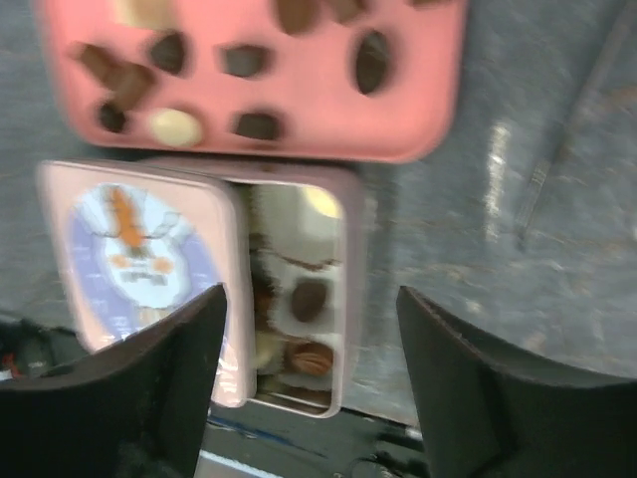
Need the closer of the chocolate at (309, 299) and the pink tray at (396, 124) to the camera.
the pink tray
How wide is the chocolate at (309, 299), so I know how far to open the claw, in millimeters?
28 millimeters
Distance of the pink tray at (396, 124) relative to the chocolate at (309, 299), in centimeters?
14.3 centimeters
